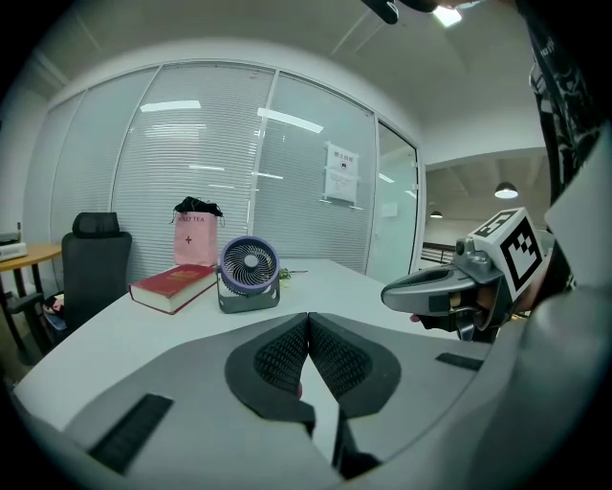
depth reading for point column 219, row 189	0.84 meters
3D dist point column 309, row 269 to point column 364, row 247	0.79 meters
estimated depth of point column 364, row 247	1.37 meters
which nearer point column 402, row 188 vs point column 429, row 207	point column 402, row 188
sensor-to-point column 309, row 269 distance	0.83 meters
